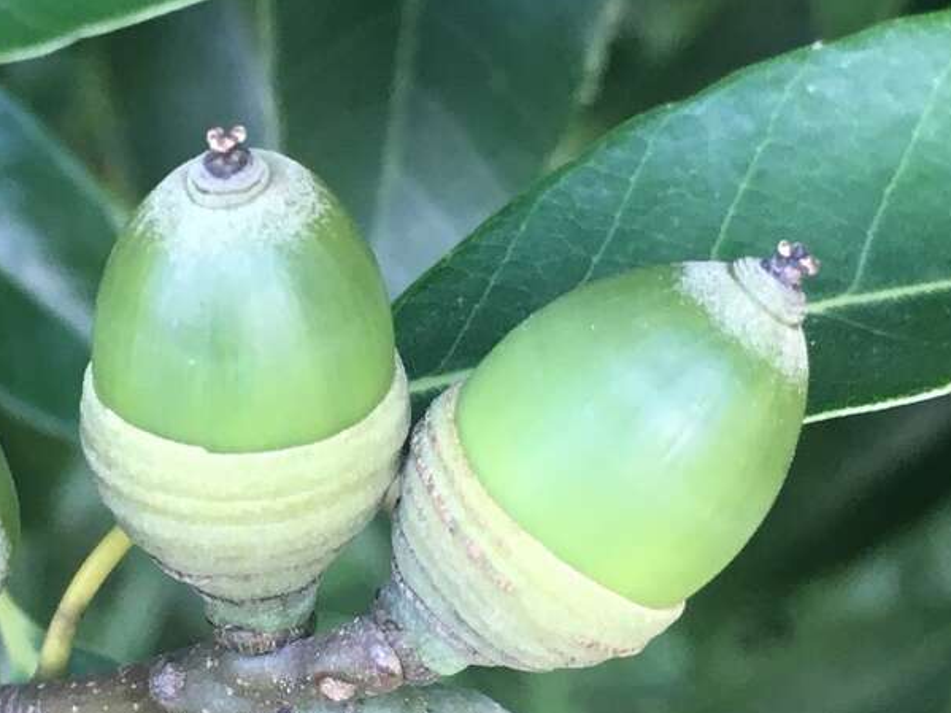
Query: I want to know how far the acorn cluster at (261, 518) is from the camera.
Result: 145 mm
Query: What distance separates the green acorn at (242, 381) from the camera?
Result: 141 mm
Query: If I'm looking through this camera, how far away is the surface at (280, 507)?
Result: 145 mm
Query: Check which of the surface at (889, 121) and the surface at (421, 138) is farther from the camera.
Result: the surface at (421, 138)
